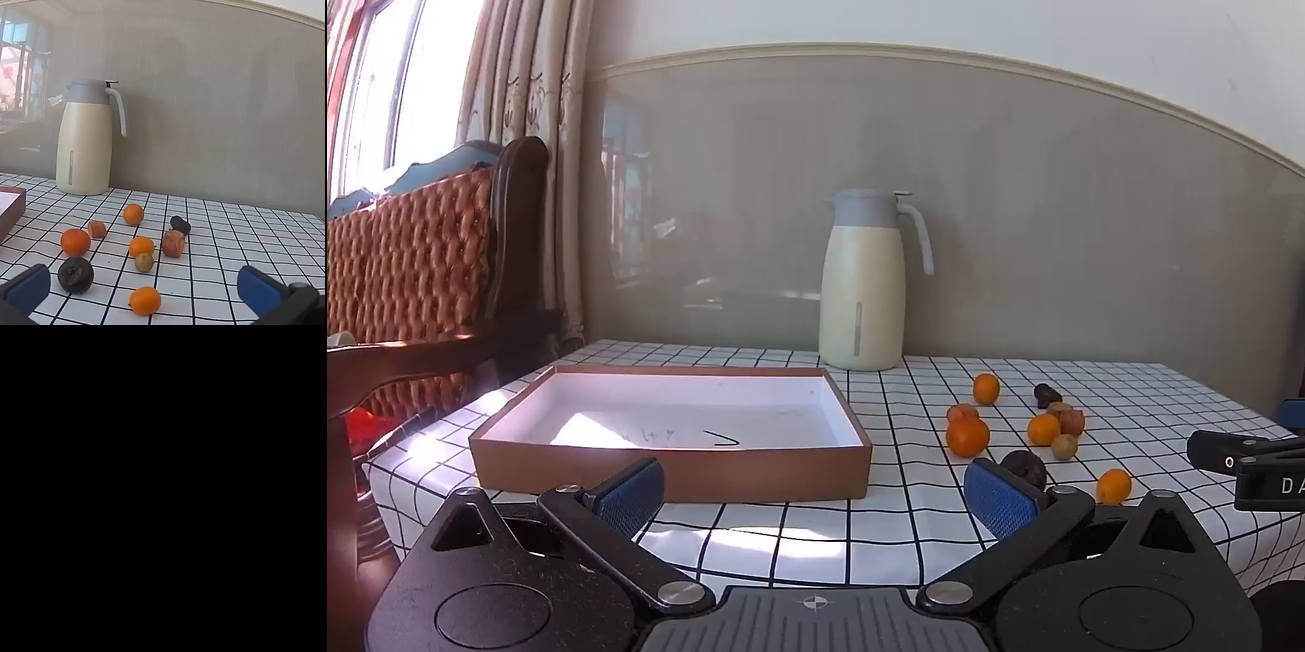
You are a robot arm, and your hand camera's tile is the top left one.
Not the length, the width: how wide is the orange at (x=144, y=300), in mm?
33mm
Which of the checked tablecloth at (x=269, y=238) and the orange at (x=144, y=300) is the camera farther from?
The checked tablecloth
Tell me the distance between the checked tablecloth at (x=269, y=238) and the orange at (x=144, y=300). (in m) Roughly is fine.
0.36m
